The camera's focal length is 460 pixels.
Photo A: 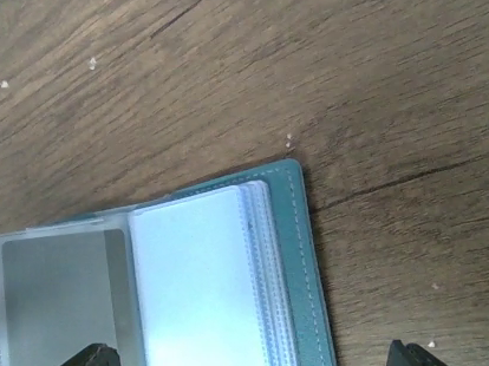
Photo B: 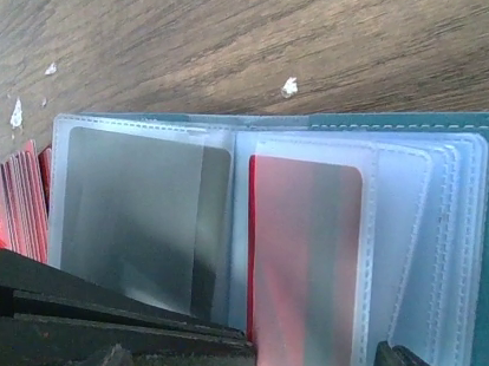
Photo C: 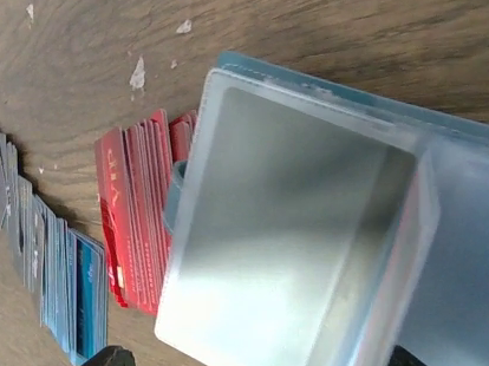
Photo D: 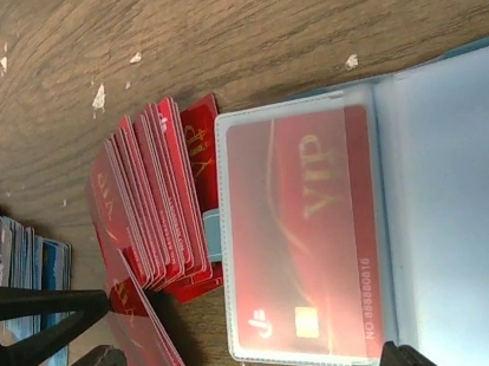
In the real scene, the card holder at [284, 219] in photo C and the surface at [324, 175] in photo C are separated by 0.02 m, point to point.
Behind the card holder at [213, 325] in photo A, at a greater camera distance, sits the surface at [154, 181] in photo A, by 0.04 m.
